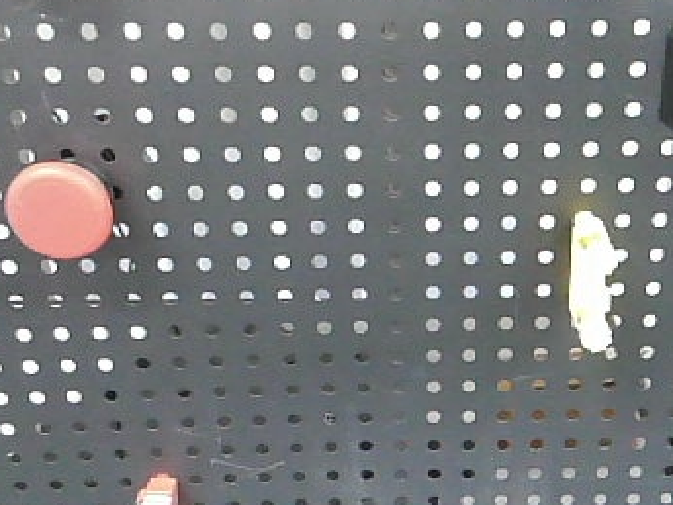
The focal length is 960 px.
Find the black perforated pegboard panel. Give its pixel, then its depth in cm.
(269, 294), 40.7 cm
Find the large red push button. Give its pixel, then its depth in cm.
(59, 210), 36.4 cm
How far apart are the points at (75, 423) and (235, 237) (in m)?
0.120
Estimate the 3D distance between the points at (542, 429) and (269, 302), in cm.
13.7
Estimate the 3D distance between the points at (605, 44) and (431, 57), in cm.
6.7
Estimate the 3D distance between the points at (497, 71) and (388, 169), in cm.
5.8
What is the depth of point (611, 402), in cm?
43.5
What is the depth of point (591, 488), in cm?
45.6
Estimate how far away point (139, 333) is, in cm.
41.1
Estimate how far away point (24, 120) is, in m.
0.372
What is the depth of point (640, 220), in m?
0.397
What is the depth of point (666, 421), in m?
0.441
